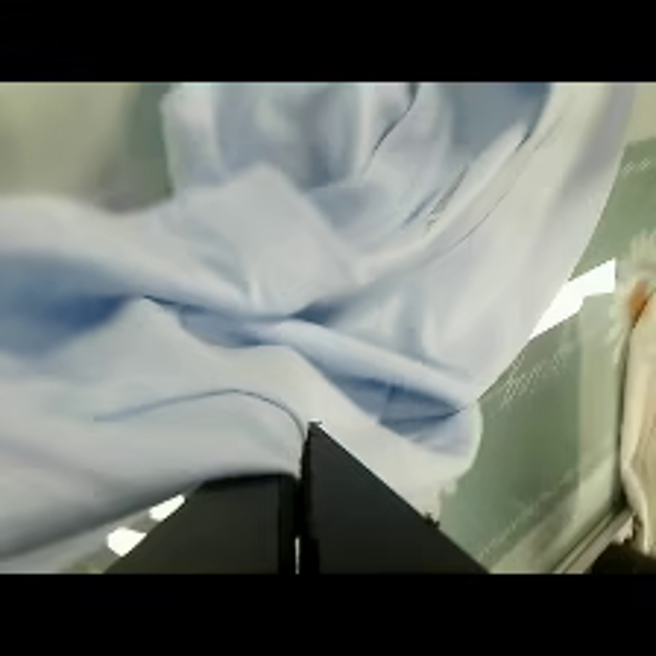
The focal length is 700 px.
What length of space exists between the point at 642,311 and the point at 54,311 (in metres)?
0.549

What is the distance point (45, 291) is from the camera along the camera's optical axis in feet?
0.780

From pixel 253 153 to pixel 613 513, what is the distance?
1.780 feet

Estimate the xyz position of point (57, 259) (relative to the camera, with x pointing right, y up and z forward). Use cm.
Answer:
(-8.4, 2.7, 23.6)

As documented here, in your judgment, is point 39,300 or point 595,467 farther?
point 595,467

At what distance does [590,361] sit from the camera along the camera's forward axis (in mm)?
568

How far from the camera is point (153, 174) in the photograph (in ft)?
0.856

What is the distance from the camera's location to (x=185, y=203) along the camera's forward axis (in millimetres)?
273

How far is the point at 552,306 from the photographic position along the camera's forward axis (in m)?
0.501

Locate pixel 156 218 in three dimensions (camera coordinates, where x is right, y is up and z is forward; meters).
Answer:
(-0.056, 0.046, 0.265)

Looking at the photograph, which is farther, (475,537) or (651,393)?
(651,393)

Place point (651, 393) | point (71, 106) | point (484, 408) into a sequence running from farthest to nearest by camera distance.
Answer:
point (651, 393) > point (484, 408) > point (71, 106)

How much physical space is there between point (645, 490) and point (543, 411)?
0.792 ft

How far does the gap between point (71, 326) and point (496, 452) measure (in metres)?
0.327

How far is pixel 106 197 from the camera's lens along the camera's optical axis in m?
0.249

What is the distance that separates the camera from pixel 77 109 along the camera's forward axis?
236 mm

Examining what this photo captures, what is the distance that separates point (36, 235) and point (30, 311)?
1.01 inches

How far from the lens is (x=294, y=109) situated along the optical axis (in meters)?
0.300

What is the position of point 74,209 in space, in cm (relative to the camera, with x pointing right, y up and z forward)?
(-7.9, 4.5, 24.1)

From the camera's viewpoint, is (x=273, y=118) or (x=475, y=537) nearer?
(x=273, y=118)

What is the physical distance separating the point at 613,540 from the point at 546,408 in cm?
20.7

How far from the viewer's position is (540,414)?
0.518m

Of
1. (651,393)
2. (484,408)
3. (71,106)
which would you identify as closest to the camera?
(71,106)
